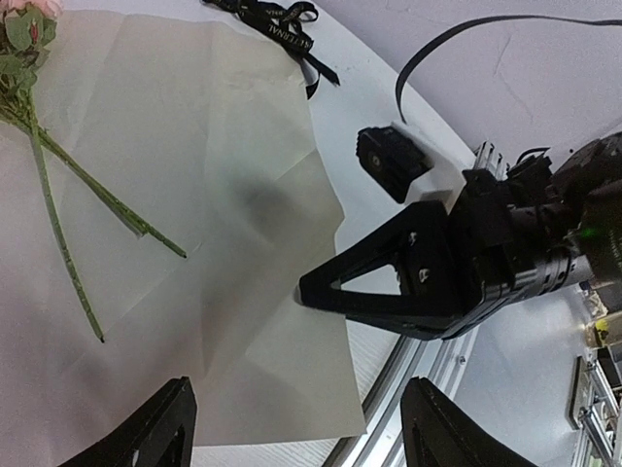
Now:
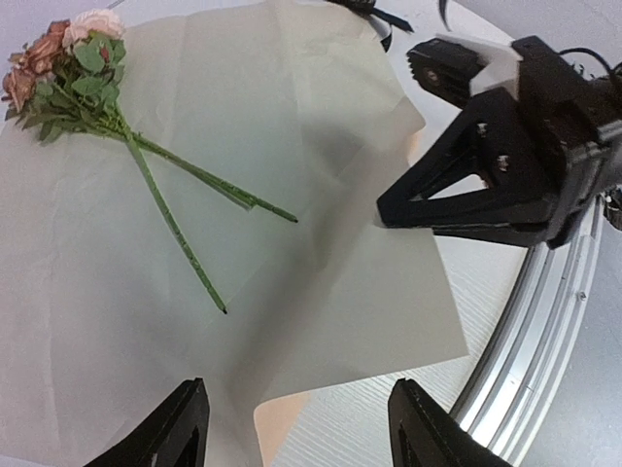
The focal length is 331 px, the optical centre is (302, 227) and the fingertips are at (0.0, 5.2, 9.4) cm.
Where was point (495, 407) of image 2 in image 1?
[369, 463]
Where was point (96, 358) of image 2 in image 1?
out of view
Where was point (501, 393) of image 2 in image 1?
[376, 448]
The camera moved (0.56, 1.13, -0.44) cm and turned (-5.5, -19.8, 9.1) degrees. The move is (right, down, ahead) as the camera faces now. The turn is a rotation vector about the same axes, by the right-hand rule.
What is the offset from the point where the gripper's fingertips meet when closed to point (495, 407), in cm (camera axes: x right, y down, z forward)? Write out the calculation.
Same point in image 1: (369, 463)
Lens distortion: too large to triangulate
Depth ~ 23.2 cm
Right of the camera ~ 17.2 cm
Down from the camera ~ 16.1 cm
From the fingertips = (right, down, depth) - fingertips = (17.2, 16.1, 23.2) - (0.0, 5.2, 9.4) = (17.2, 10.9, 13.8) cm
Would the fingertips close on that exact spot? no
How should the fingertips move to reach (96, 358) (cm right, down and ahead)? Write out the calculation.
Same point in image 1: out of view, so can't triangulate
Depth ~ 23.2 cm
Right of the camera ~ -17.8 cm
Down from the camera ~ 11.3 cm
From the fingertips = (right, down, depth) - fingertips = (-17.8, 11.3, 23.2) - (0.0, 5.2, 9.4) = (-17.8, 6.1, 13.8) cm
Would the fingertips close on that exact spot? no
